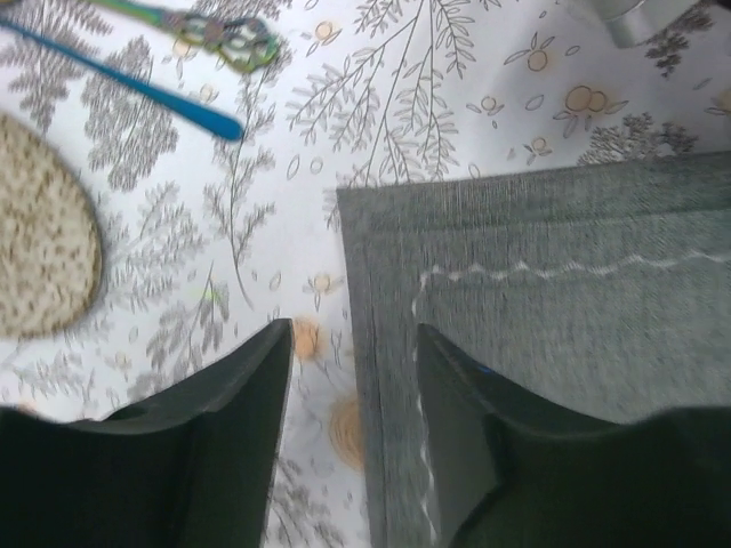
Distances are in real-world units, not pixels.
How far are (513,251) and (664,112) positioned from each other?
0.08m

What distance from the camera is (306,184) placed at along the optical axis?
0.21m

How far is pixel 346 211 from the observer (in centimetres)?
20.1

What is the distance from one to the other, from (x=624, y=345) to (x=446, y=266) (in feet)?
0.27

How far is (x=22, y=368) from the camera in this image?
25.0cm

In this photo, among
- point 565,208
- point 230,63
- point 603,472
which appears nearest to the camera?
point 603,472

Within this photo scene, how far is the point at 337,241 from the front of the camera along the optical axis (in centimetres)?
21.4

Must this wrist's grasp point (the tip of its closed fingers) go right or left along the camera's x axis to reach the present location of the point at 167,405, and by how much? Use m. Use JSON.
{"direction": "left", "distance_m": 0.032}

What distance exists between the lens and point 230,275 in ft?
0.73

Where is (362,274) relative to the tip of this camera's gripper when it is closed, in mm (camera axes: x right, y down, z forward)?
(4, -20, 56)

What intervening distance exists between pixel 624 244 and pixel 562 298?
0.03 meters

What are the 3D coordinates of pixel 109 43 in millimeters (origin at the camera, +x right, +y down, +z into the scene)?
(-126, -119, 225)

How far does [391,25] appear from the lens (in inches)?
7.91

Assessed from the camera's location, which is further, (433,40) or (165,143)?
(165,143)

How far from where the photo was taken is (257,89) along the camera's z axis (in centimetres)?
21.4

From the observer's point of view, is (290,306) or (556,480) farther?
(290,306)

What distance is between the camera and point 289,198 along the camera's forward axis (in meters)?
0.21

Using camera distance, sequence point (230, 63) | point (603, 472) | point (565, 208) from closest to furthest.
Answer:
1. point (603, 472)
2. point (565, 208)
3. point (230, 63)

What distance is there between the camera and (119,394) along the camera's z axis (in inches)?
9.46

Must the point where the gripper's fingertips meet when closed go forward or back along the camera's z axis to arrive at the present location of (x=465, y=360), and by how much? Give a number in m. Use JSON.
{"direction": "back", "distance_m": 0.040}

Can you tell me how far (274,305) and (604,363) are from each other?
0.15 meters

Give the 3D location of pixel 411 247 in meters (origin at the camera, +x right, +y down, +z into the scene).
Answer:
(0.025, -0.014, 0.203)

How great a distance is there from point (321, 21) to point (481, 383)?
0.609 ft

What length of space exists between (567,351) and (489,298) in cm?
4.0

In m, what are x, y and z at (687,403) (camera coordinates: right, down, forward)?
(0.140, 0.053, 0.188)

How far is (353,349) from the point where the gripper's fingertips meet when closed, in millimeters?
69

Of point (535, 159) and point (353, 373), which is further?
point (353, 373)
